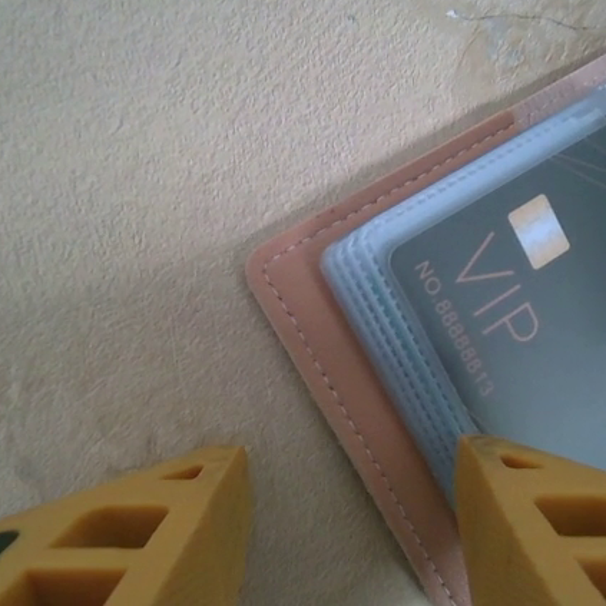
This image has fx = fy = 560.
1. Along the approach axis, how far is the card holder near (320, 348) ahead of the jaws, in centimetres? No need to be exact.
1 centimetre or so.
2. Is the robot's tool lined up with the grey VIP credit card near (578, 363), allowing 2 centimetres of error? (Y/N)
N
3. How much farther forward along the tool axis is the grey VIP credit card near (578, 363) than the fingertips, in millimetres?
14 millimetres or so.
